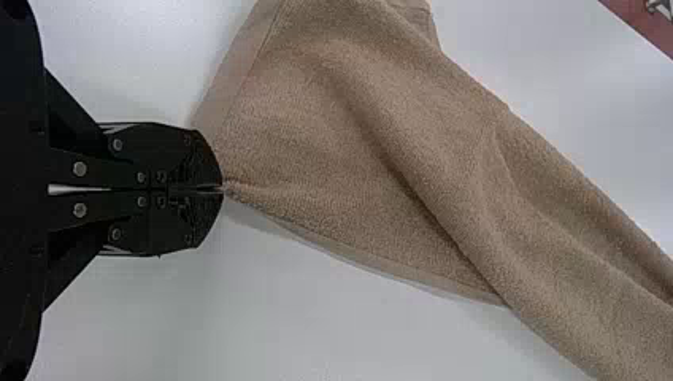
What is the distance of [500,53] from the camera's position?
1.150ft

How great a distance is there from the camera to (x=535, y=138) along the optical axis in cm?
28.3

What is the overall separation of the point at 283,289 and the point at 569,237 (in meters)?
0.232

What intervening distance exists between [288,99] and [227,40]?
59 mm

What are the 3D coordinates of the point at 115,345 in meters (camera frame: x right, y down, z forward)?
(-0.111, 0.078, 0.170)

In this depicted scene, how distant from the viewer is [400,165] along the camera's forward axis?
23.9cm

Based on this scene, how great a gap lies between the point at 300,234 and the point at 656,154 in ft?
1.550

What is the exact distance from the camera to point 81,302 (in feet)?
0.560

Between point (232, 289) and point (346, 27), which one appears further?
point (346, 27)

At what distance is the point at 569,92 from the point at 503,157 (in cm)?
18.0

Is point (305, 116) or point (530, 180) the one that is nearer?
point (305, 116)

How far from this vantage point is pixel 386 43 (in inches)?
9.82

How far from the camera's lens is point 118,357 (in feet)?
0.554

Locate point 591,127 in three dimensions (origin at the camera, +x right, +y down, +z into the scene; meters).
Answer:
(0.286, -0.069, 0.382)

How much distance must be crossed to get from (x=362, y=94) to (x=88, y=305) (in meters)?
0.198

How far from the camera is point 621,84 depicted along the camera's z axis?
0.433 metres

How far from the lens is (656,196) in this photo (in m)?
0.399

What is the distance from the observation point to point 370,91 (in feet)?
0.769

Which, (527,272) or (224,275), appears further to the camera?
(527,272)

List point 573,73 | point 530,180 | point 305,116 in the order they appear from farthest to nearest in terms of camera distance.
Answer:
point 573,73
point 530,180
point 305,116

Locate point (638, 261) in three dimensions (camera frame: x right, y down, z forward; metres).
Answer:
(0.274, 0.065, 0.309)

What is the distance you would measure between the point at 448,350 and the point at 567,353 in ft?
0.375

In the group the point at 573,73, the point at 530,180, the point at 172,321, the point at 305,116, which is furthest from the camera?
the point at 573,73
